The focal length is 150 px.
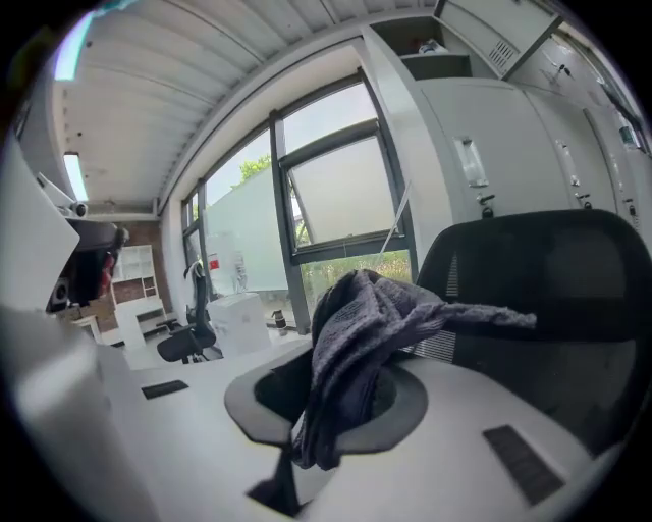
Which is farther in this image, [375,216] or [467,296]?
[375,216]

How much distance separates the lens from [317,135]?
1.155 metres

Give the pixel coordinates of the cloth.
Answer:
(372, 327)

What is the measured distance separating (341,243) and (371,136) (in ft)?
2.817

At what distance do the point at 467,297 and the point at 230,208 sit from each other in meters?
2.234

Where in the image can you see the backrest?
[555, 290]

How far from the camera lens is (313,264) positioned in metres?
1.321

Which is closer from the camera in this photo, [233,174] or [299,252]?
[299,252]

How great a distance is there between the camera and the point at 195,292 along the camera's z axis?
1276 mm

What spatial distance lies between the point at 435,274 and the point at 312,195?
4.279 ft

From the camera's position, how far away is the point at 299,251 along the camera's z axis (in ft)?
4.100

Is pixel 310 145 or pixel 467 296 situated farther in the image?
pixel 310 145

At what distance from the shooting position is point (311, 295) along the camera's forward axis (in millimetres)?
1386

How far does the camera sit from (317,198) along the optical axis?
128.8 cm

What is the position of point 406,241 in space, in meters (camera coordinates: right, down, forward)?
(0.486, -0.141, 0.922)

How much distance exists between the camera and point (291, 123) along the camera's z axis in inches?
49.04

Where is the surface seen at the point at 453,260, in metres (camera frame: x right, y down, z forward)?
(0.170, -0.004, 0.181)

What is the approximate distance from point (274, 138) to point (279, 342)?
6.327 ft

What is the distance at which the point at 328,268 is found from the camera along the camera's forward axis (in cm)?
127.4
